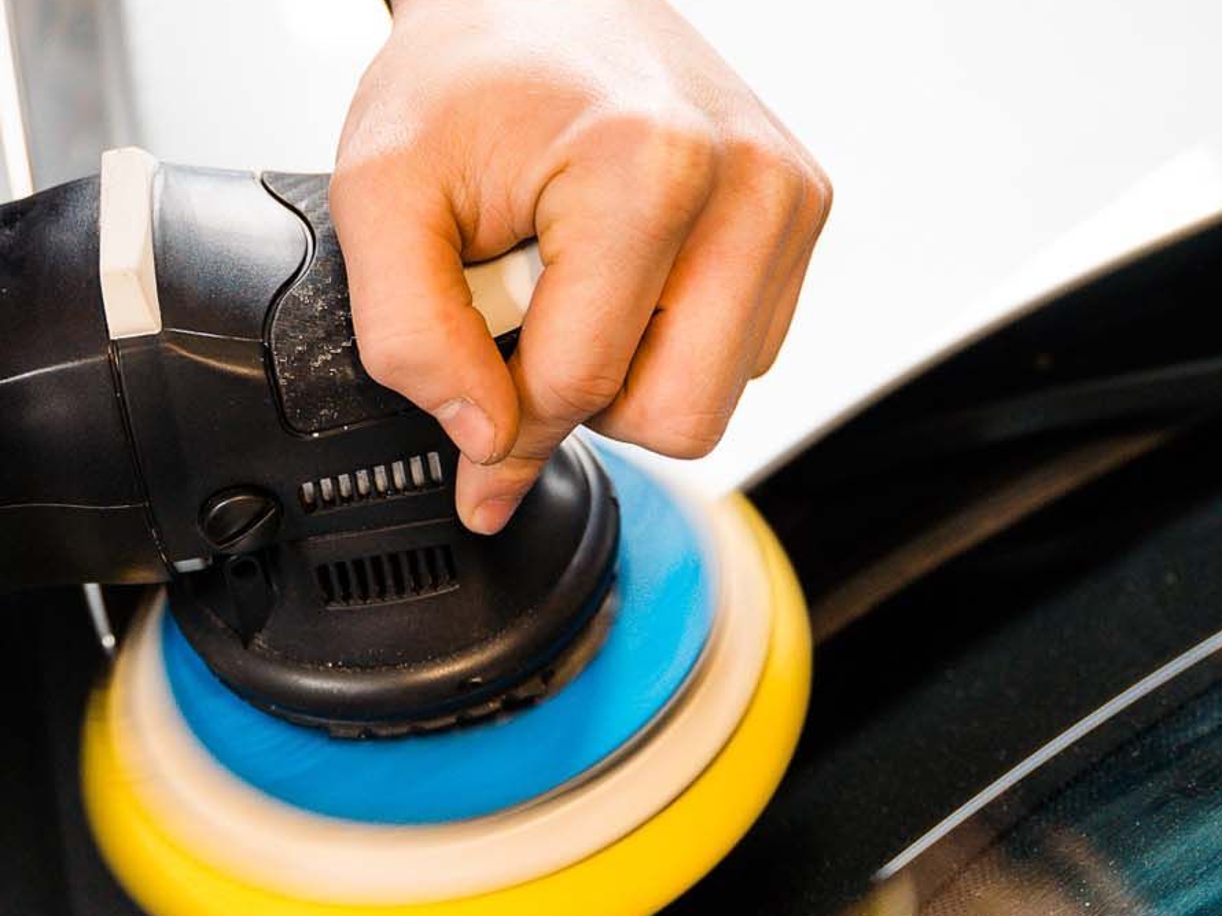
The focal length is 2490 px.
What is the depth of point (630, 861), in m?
0.574
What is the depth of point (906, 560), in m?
0.662
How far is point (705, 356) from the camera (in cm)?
53.5
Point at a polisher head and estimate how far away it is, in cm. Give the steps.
Location: (467, 787)
Opposite edges: (120, 878), (805, 672)
Size in pixels = sqrt((805 - 120)**2 + (878 - 672)**2) = 715 px
Real size ~ 17.0 cm
Distance = focal length * real size / size in pixels = 2490 * 17.0 / 715 = 59.2 cm
